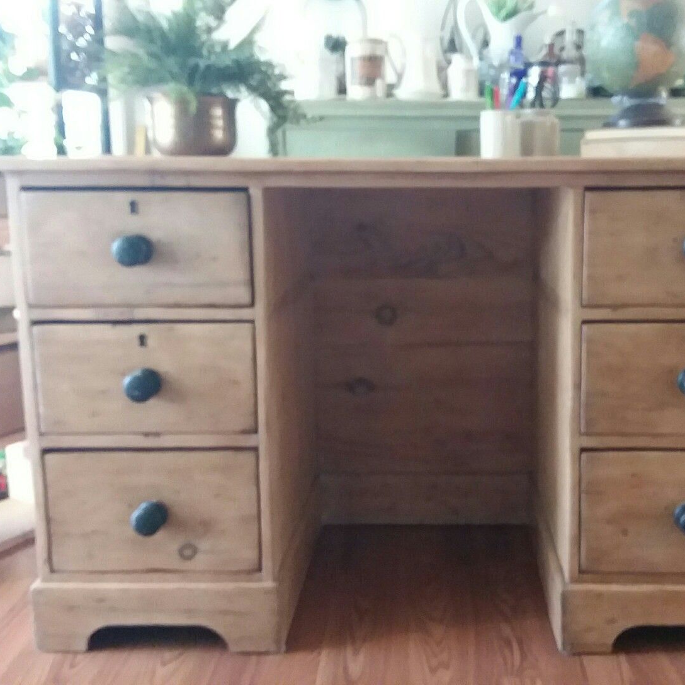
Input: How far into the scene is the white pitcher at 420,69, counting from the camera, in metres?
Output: 2.755 metres
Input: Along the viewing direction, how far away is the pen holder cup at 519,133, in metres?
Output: 2.238 metres
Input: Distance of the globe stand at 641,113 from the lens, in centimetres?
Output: 226.2 centimetres
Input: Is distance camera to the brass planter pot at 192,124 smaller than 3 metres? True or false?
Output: True
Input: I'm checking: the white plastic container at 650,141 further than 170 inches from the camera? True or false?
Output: False
